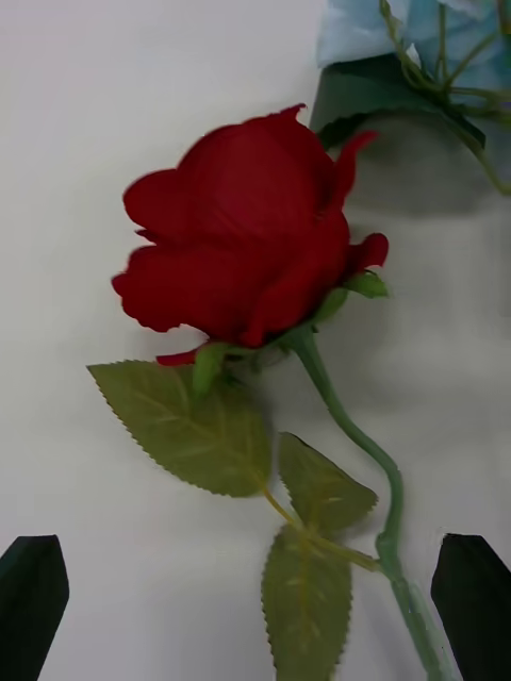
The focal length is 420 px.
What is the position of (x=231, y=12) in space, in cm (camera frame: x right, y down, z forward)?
(-1.1, -16.6, 20.8)

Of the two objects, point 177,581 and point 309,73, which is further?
point 309,73

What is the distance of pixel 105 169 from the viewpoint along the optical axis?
196 millimetres

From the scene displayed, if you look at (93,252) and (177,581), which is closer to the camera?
(177,581)

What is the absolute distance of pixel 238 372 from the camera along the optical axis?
16.9 cm

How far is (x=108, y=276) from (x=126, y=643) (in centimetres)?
14.5

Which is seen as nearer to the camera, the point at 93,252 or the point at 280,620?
the point at 280,620

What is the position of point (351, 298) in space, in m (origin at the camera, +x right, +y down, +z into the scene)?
(0.040, -0.017, 0.171)

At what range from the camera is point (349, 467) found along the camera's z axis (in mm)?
158

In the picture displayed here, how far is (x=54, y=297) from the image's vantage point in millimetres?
185

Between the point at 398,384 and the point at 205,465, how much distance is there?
0.265 feet

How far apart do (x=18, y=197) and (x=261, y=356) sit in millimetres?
140

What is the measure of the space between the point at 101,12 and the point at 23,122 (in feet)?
0.24

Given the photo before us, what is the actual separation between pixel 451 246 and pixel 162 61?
16.6cm

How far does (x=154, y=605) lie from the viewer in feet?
0.51

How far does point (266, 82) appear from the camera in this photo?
19.7cm

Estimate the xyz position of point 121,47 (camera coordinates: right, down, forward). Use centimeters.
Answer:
(-6.7, -15.0, 21.0)

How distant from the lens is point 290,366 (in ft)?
0.55

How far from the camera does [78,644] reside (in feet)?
0.51

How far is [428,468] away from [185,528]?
0.310 feet

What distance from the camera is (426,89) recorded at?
0.517 ft
